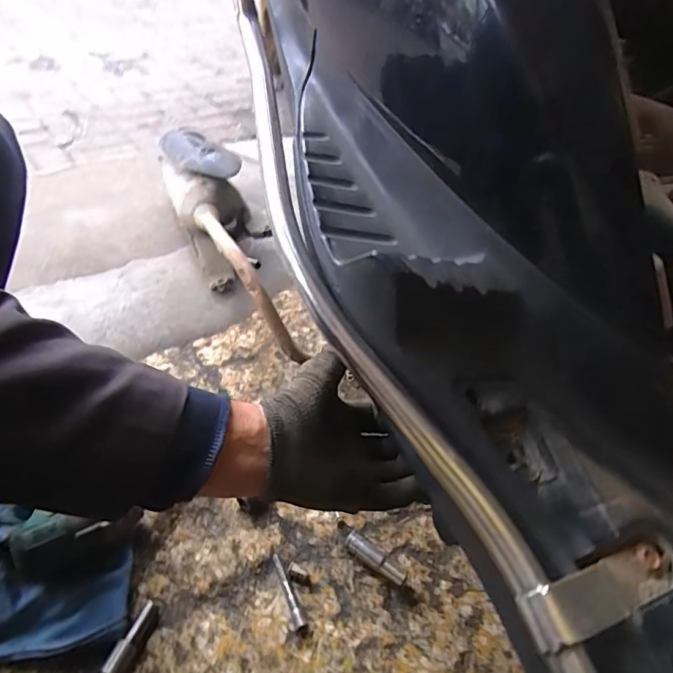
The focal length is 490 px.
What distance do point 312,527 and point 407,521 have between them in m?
0.117

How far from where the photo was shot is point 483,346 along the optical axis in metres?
0.286

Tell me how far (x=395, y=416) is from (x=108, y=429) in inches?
6.23

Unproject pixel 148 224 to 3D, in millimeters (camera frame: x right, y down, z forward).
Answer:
(-412, -246, 1071)

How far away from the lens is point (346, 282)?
28.9cm

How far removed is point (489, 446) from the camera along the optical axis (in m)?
0.272

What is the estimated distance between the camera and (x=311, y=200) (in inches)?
12.59

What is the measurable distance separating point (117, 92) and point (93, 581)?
195.4cm

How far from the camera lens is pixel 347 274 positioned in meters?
0.288

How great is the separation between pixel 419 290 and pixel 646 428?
0.502 feet

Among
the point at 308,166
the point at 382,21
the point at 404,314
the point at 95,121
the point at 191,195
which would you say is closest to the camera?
the point at 404,314

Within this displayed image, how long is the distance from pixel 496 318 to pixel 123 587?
472mm

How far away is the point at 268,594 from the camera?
0.532m

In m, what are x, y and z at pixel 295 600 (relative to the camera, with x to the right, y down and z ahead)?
(-0.045, 0.286, 0.529)

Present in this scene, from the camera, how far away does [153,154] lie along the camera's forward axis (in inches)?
60.65

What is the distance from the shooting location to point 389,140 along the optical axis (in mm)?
319

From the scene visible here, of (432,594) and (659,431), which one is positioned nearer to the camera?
(659,431)

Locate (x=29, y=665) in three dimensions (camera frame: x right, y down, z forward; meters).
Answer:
(-0.295, 0.316, 0.469)

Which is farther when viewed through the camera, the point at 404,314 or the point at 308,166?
the point at 308,166

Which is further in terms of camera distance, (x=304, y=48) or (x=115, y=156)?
(x=115, y=156)

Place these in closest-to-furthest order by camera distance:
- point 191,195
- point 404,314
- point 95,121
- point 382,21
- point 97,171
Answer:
point 404,314 → point 382,21 → point 191,195 → point 97,171 → point 95,121

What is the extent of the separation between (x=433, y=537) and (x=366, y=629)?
133mm

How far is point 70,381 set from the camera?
0.264 metres
